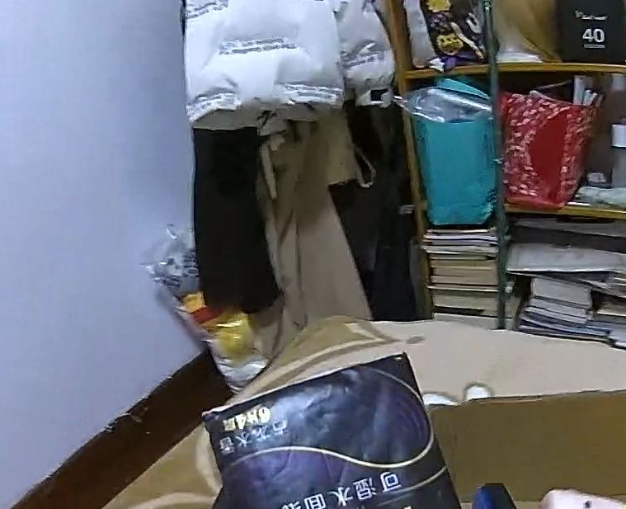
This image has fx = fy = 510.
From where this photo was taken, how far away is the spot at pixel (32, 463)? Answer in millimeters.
1004
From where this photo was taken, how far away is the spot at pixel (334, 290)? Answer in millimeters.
1264
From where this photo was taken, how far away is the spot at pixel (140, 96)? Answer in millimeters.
1224
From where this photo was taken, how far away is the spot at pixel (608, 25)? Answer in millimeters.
856
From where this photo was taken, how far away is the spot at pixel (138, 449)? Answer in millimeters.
1232
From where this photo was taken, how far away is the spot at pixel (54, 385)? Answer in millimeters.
1067
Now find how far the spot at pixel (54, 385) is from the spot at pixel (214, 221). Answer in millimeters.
538
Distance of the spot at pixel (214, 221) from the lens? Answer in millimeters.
1149
